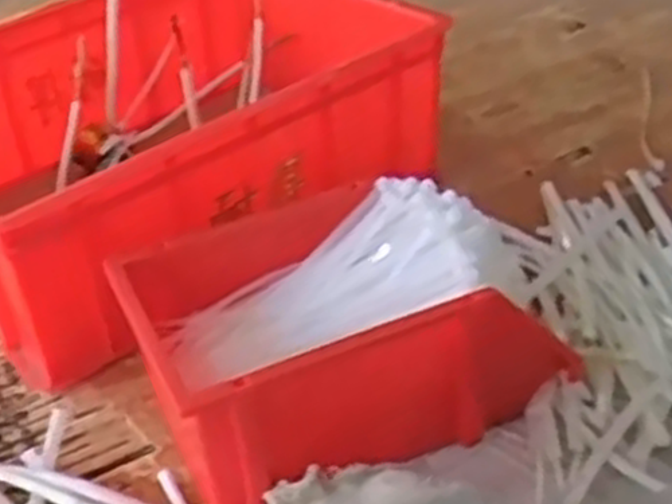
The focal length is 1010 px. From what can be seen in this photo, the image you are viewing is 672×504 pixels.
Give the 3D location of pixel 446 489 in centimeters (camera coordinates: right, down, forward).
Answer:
(4.9, 10.6, 45.2)

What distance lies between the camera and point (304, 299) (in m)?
0.64

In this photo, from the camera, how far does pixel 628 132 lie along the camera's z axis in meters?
0.97

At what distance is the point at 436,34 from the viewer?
0.84 metres

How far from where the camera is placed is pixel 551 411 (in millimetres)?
633

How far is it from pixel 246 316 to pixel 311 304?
43mm

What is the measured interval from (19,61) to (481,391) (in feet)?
1.76

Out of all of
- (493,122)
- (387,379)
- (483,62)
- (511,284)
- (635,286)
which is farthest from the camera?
(483,62)

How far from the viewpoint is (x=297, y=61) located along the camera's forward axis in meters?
0.99

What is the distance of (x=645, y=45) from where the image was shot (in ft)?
3.76

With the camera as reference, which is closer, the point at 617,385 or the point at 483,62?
the point at 617,385

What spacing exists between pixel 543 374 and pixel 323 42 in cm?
45.7

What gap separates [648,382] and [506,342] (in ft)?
0.38

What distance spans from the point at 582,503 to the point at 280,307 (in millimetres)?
215

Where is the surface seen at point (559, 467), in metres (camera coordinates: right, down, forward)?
(0.132, 0.127, 0.602)

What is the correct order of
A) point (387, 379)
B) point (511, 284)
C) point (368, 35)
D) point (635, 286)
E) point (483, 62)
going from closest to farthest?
1. point (387, 379)
2. point (511, 284)
3. point (635, 286)
4. point (368, 35)
5. point (483, 62)

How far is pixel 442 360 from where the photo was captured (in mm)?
575

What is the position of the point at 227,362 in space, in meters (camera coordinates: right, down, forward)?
(-0.067, 0.068, 0.622)

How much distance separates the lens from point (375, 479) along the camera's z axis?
1.648 ft

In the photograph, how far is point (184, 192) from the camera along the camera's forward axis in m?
0.70

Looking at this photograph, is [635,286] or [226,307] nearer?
[226,307]

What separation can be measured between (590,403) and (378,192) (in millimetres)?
190

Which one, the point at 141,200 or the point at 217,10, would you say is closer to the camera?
the point at 141,200
